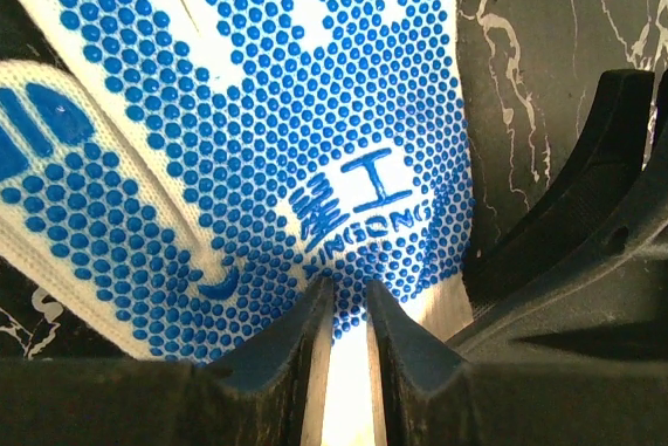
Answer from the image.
### With respect to the gripper, is the glove located on the left or on the right?
left

